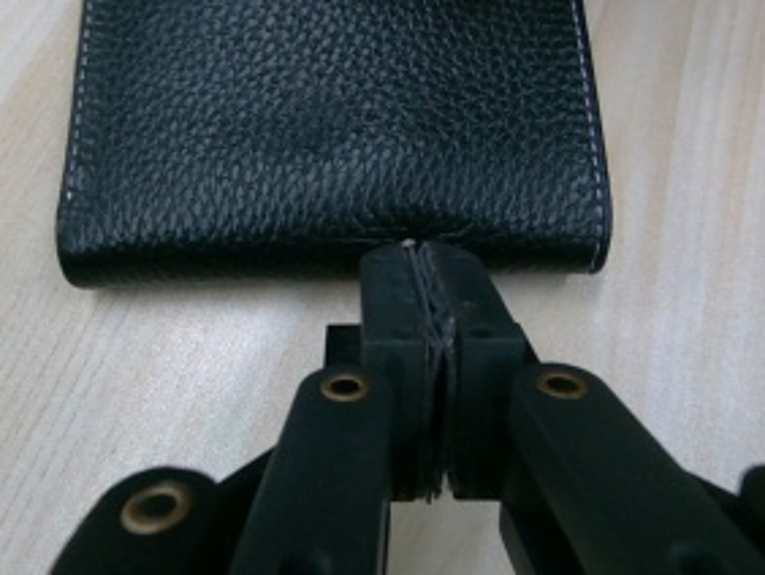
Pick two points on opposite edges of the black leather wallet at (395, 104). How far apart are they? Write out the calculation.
Real size ≈ 10.2 cm
Edge pixels: (74, 104), (595, 104)
Apparent size = 595 − 74 = 521 px
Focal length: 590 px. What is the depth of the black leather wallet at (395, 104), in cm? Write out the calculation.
Distance from the camera = focal length × real size / apparent size = 590 × 10.2 / 521 = 11.6 cm
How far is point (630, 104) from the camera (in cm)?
14.0
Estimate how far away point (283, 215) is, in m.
0.106
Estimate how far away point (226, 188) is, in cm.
10.9
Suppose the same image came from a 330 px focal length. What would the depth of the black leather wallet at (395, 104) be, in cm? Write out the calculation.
Distance from the camera = focal length × real size / apparent size = 330 × 10.2 / 521 = 6.5 cm
